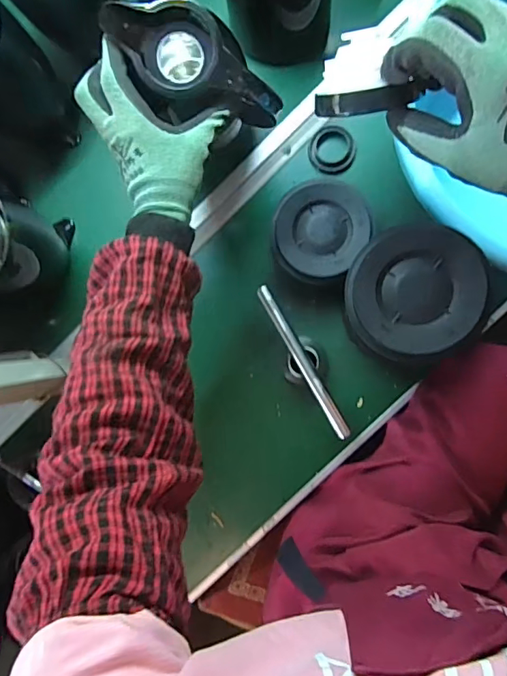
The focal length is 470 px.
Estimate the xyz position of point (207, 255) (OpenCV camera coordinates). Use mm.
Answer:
(-63, -114, 654)

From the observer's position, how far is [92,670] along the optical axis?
226mm

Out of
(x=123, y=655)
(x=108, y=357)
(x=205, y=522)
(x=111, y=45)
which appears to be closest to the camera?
(x=123, y=655)

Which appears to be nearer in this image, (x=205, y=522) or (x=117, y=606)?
(x=117, y=606)

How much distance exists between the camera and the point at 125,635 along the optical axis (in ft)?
0.796

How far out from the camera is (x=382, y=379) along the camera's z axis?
62.0 centimetres

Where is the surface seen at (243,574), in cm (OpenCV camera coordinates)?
(-1.4, 33.2, 66.8)

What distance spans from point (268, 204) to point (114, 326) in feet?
1.121

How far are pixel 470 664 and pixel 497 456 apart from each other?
1.058 feet

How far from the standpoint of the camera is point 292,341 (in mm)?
565

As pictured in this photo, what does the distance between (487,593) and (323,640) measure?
0.260 m

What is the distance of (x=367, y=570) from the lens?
0.505 m

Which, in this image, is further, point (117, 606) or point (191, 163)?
point (191, 163)

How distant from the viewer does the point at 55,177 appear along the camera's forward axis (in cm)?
67.3

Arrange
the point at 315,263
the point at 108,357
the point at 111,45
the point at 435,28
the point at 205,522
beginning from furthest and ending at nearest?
the point at 205,522, the point at 315,263, the point at 111,45, the point at 108,357, the point at 435,28

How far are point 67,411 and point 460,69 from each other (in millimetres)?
343

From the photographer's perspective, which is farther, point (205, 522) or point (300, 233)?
point (205, 522)

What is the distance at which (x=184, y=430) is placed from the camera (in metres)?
0.386

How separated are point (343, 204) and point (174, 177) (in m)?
0.231

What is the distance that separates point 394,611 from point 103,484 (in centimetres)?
23.0

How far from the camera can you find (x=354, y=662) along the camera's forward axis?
0.271 meters

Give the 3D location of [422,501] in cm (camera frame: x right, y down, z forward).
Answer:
(18.7, 18.0, 52.3)

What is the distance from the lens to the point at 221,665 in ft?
0.876
